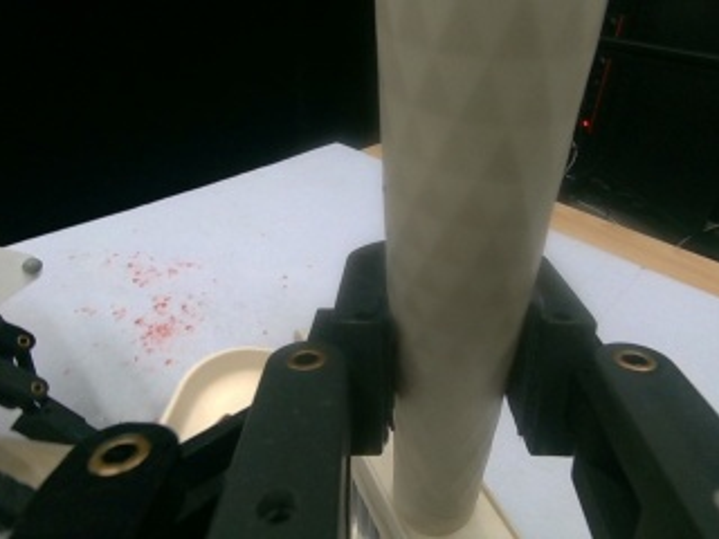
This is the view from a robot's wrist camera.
Prompt: What depth does the camera see the point at (605, 120) at, in millimeters? Roughly is fine.
Response: Approximately 1698 mm

Prompt: What's the camera-distance offset of the point at (592, 189) beyond the point at (428, 385), in millimeters? Roughly is fine.
Response: Approximately 1753 mm

Prompt: What distance is the point at (153, 275) from the camera at, in millimeters? Roughly is fine.
Response: Approximately 398 mm

Prompt: Camera-wise, the point at (66, 169) or the point at (670, 39), which is closer?
Response: The point at (66, 169)

Prompt: What is the depth value of the point at (661, 326), in millimeters? Roughly is fine.
Response: Approximately 341 mm

Prompt: How far do you reckon the point at (661, 326) is from the point at (428, 385), in millimeters? Roughly is fine.
Response: Approximately 334 mm

Prompt: I need the actual distance from the point at (605, 120) to the point at (670, 39), not the on-screen one. Use millimeters. Roughly is fine.
Response: Approximately 317 mm

